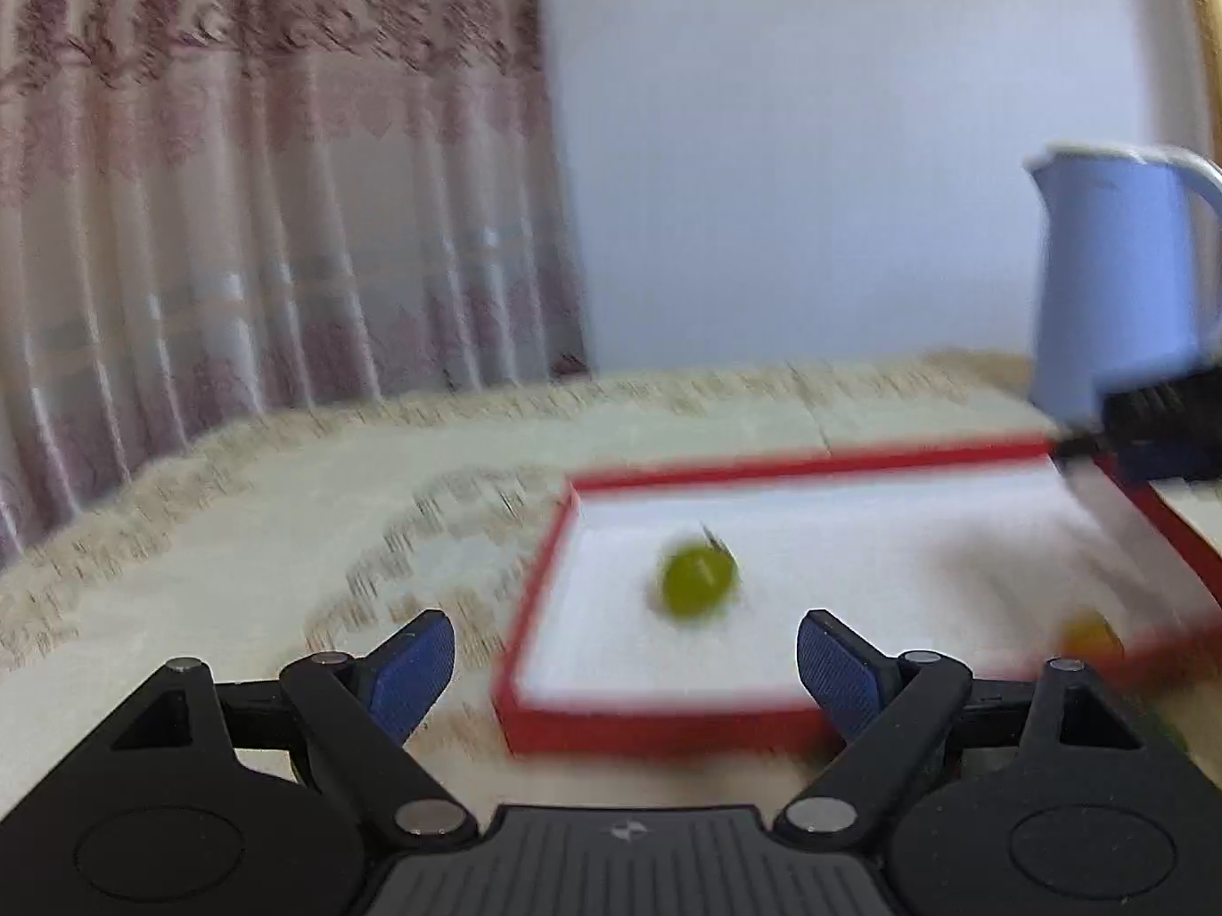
[request] Dragging a cursor across the photo from the right edge to the left edge, which would it pass first, the green grape-like fruit located at (698, 578) or the small yellow fruit located at (1088, 633)?
[reply] the small yellow fruit
[request] Sorting the small yellow fruit located at (1088, 633) and the green grape-like fruit located at (698, 578) by pixel x in descending order, which comes first, the small yellow fruit located at (1088, 633) or the green grape-like fruit located at (698, 578)?
[reply] the small yellow fruit
